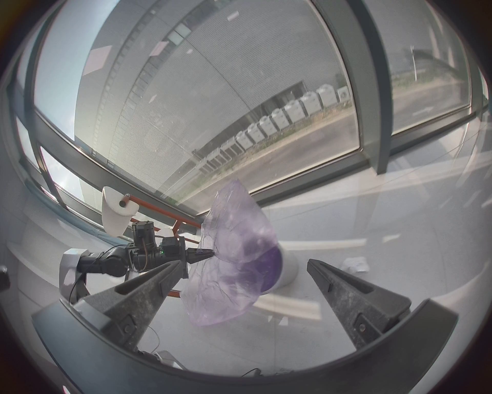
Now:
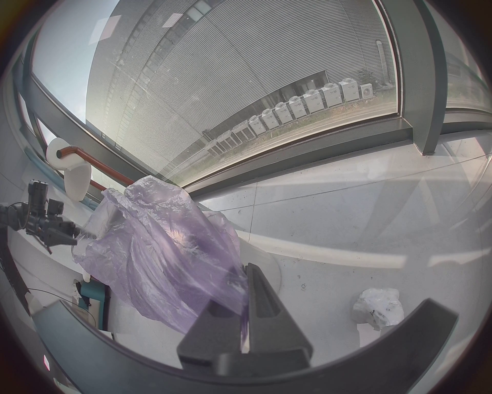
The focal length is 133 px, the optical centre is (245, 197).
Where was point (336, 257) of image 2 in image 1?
[325, 245]
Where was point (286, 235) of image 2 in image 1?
[295, 238]
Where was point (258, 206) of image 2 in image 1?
[273, 222]
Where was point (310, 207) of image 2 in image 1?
[306, 219]
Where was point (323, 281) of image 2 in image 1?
[321, 259]
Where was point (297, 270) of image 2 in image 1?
[305, 256]
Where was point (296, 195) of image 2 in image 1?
[297, 212]
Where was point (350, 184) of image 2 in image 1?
[329, 201]
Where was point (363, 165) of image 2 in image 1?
[336, 188]
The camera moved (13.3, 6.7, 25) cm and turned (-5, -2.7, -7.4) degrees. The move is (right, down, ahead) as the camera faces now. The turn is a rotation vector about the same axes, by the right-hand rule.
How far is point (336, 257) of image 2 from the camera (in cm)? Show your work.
In image 1: (325, 245)
Lens distortion: too large to triangulate
Depth by eye ≈ 27.3 cm
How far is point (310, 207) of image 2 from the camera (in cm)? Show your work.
In image 1: (306, 219)
Lens distortion: small
Corrected for the turn = (306, 219) rotated by (5, 2.7, 7.4) degrees = (310, 216)
Disparity in y = 216 - 207 = 9 px, too small to triangulate
Depth by eye ≈ 38.1 cm
